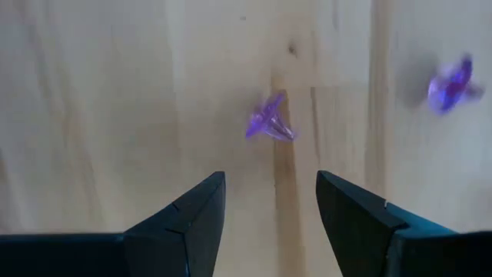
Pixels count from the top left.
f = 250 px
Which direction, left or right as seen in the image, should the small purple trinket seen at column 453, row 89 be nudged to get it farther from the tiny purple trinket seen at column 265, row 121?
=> right
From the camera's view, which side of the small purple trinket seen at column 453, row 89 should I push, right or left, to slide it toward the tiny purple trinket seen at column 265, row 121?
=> right
